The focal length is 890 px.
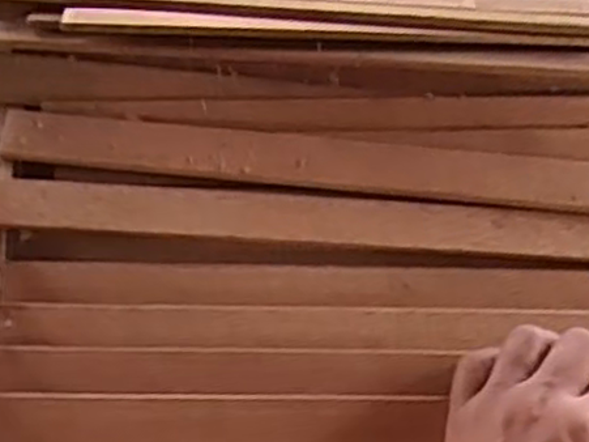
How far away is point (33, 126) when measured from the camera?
0.517 meters

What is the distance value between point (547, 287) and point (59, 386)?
0.269 metres

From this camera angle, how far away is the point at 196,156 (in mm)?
508

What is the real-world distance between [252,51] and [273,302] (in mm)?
145

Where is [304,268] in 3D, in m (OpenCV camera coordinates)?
(0.006, 0.026, 0.493)

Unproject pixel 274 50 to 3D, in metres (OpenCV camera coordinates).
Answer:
(-0.011, -0.098, 0.515)

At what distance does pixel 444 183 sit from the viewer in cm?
51.1

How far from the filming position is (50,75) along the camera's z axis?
0.525m

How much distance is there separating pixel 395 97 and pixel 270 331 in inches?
6.25

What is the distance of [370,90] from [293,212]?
0.089 m

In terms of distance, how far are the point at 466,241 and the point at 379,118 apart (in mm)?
88

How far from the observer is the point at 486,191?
51.0 cm

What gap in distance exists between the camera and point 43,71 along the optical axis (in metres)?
0.524

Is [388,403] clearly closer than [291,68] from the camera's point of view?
Yes

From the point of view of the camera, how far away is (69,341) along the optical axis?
469mm

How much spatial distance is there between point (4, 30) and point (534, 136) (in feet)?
1.036

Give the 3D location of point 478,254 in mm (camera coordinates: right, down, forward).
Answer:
(103, 19, 499)

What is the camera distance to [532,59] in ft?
1.739

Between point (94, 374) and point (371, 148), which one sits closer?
point (94, 374)

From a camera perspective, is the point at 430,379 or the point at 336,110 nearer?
the point at 430,379

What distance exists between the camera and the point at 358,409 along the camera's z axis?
458mm
